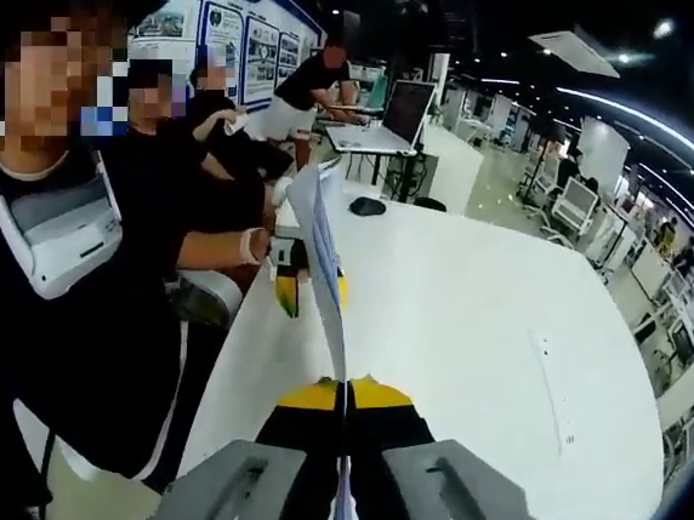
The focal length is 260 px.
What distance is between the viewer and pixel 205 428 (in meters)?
0.240

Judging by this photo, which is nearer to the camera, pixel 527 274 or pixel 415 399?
pixel 415 399

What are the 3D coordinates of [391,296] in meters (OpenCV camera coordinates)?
(0.068, 0.056, 0.383)

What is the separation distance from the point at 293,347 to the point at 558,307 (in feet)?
1.717

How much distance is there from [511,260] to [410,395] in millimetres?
348

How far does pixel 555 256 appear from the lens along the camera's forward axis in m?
0.472

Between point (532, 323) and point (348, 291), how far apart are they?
346mm

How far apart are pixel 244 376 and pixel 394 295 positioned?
0.249m

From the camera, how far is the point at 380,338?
0.343m

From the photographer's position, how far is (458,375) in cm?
31.5

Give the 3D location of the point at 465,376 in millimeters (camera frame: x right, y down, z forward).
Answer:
(173, 169, 314)

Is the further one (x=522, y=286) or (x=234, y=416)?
(x=522, y=286)

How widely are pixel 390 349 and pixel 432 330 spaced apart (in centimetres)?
7.4

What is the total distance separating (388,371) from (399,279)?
0.489ft

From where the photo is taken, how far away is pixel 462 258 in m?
0.438

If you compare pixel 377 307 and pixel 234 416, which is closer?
pixel 234 416

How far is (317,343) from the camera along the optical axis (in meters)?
0.330

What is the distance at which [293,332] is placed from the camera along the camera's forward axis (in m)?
0.336

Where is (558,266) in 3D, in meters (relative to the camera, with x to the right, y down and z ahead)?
(0.509, 0.011, 0.456)

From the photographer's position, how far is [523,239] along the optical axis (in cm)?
48.9

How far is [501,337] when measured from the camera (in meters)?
0.352
